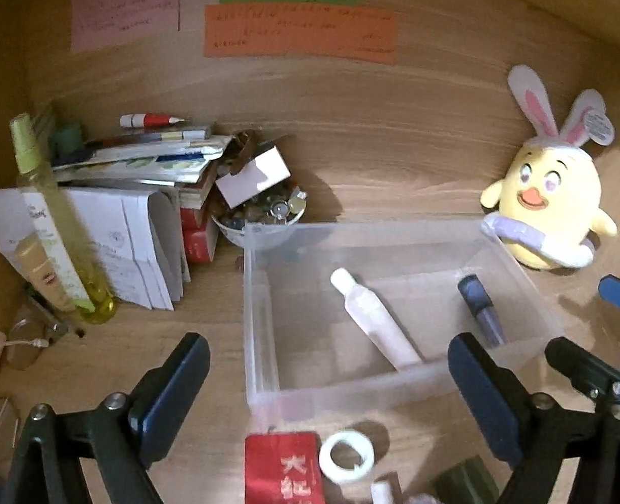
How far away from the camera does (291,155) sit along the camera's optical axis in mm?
372

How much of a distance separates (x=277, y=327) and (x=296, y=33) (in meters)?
0.306

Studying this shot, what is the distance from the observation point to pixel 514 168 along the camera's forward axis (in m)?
0.354

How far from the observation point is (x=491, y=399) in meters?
0.069

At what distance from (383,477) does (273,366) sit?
0.428 ft

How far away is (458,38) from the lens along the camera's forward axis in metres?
0.277

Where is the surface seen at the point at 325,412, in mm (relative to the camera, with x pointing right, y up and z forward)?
(10, -118, 207)

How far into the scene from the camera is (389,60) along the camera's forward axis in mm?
300

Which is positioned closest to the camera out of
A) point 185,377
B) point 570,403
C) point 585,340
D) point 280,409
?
point 185,377

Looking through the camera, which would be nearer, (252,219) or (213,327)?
(213,327)

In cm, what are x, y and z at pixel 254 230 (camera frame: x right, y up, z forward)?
(-5.0, 1.9, 27.8)

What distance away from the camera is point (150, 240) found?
0.758 ft

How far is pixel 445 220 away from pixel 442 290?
0.275ft

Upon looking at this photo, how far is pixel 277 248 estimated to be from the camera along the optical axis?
0.967 ft

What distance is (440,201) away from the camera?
1.425 ft

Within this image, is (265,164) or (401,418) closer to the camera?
(401,418)

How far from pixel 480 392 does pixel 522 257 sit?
1.150 feet

